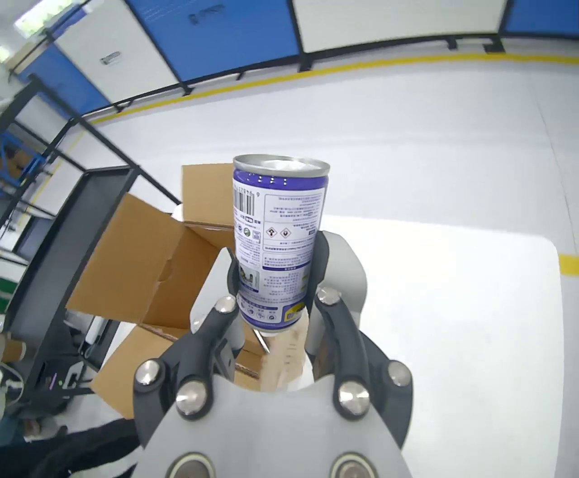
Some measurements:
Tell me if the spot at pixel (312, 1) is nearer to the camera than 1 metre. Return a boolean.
False
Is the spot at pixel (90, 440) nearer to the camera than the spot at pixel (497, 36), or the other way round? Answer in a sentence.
Between the spot at pixel (497, 36) and the spot at pixel (90, 440), the one more in the foreground is the spot at pixel (90, 440).
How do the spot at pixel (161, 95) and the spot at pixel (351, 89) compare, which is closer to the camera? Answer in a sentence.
Comparing the spot at pixel (161, 95) with the spot at pixel (351, 89), the nearer to the camera is the spot at pixel (351, 89).
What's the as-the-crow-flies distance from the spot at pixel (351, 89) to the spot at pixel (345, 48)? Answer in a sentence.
The spot at pixel (345, 48) lies at a distance from the spot at pixel (351, 89) of about 0.51 metres.
